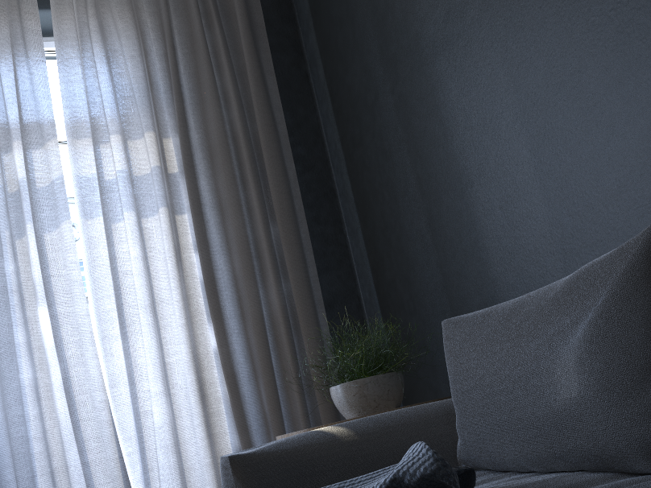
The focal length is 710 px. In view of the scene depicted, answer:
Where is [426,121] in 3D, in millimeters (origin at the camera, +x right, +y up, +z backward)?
(348, 422, -2452)

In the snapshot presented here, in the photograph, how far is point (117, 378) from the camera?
278 centimetres

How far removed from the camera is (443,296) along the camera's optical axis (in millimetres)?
2506

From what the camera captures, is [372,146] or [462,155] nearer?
[462,155]

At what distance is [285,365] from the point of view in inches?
116

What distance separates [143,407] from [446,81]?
1.64 m

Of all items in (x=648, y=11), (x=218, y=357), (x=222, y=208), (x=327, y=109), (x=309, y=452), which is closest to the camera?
(x=648, y=11)

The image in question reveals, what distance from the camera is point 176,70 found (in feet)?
10.5

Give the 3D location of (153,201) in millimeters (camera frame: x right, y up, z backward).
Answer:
(-714, 175, -3007)

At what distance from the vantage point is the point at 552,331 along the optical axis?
1252 mm

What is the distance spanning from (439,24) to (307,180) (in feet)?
4.29

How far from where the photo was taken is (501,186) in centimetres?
205

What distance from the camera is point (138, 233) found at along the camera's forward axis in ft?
9.78

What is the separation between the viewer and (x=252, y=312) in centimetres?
296

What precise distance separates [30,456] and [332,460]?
141 centimetres

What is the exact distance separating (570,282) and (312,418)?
1.86 meters

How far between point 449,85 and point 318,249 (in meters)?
1.28

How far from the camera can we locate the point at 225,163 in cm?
312

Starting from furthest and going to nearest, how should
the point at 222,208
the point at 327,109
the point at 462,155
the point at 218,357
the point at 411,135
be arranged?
the point at 327,109
the point at 222,208
the point at 218,357
the point at 411,135
the point at 462,155

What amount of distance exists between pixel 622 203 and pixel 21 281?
217cm

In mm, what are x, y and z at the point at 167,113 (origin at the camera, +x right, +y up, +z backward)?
(-690, 574, -3179)

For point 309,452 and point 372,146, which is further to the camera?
point 372,146

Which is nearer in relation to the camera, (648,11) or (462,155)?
(648,11)
